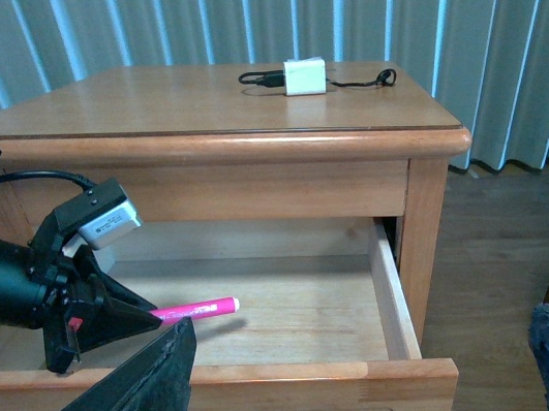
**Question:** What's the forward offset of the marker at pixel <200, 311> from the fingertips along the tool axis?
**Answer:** Roughly 216 millimeters.

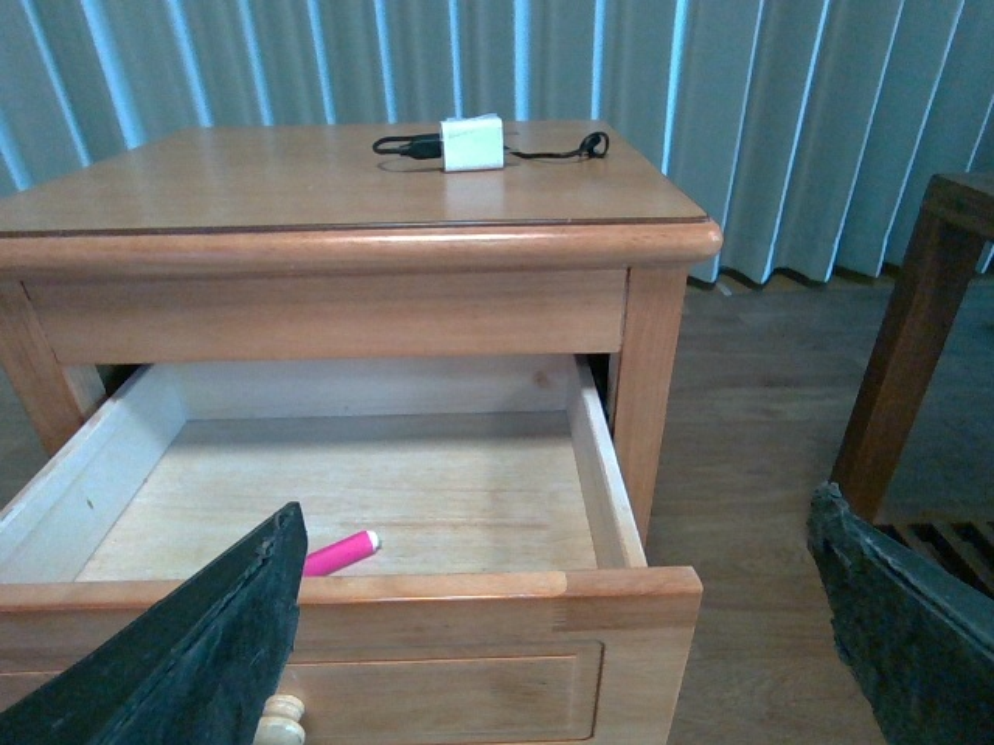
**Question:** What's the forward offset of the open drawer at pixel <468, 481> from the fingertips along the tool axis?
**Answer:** Roughly 285 millimeters.

